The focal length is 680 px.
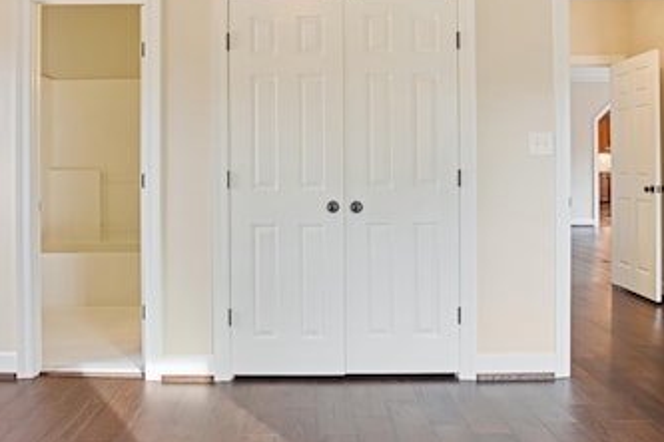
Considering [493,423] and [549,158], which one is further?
[549,158]

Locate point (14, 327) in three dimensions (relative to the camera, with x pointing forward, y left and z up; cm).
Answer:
(370, 176, -59)

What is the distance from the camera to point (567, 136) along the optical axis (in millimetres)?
3820

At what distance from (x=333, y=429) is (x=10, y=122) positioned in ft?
7.72

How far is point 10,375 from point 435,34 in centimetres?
299

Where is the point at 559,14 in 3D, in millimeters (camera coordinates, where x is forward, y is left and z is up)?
(3727, -1230, 1130)

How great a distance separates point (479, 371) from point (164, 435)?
68.5 inches

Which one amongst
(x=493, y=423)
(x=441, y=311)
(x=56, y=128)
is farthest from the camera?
(x=56, y=128)

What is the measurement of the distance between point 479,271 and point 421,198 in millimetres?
517

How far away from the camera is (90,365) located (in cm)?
390

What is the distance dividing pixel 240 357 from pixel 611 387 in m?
1.95

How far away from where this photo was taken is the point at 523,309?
12.6 ft

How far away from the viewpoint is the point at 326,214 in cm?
370

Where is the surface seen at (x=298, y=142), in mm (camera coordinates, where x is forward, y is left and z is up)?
(3660, 189, 432)

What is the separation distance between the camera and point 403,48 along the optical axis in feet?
12.0

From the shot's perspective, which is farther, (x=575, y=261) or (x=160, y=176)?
(x=575, y=261)

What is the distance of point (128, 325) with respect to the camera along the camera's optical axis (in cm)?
484

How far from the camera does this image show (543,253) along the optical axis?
12.6ft

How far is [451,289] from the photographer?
378cm

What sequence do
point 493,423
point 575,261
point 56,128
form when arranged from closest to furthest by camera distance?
point 493,423 < point 56,128 < point 575,261

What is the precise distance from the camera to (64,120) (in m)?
6.35

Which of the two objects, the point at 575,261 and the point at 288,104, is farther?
the point at 575,261

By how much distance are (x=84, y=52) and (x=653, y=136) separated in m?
5.11
